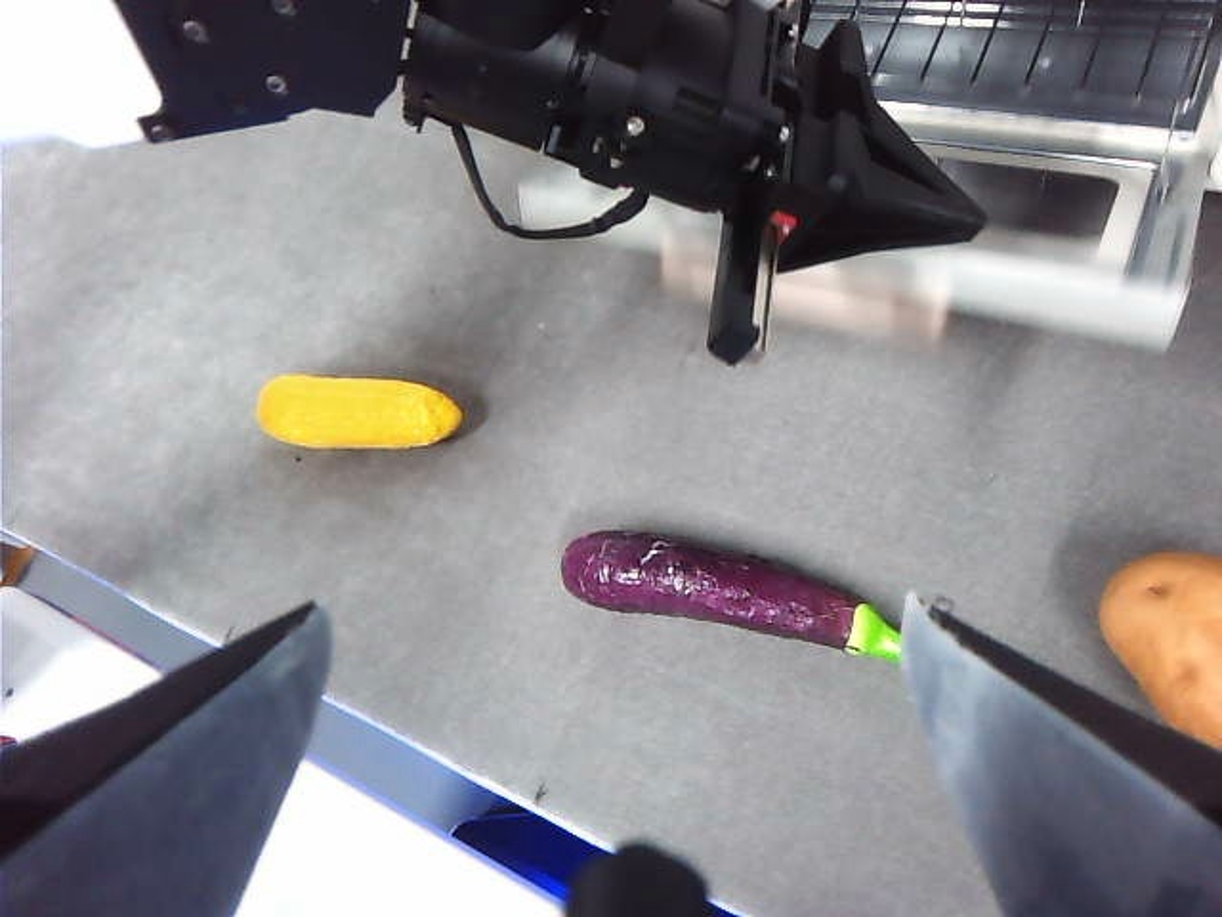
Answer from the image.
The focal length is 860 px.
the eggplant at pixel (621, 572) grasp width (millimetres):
32
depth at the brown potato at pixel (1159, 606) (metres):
0.325
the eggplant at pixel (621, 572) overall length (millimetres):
151
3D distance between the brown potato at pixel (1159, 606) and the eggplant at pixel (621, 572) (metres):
0.218
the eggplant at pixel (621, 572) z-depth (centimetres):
40.6
